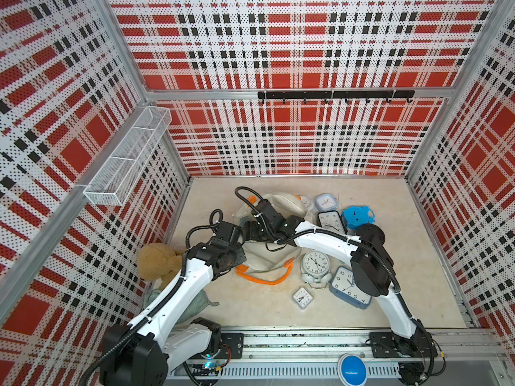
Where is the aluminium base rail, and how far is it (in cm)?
(268, 355), 74.3 cm
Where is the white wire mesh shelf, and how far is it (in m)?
(114, 184), 0.694 m
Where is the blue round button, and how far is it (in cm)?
(351, 367), 69.0 cm
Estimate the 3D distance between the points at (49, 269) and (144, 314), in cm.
32.8
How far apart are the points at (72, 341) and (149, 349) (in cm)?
42.4
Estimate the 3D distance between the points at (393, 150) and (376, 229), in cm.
43.5
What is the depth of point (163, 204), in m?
1.065
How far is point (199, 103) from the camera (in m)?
0.952
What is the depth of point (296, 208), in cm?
84.1
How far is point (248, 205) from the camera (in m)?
0.685
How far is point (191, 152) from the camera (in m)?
1.152
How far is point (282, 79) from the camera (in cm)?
89.0
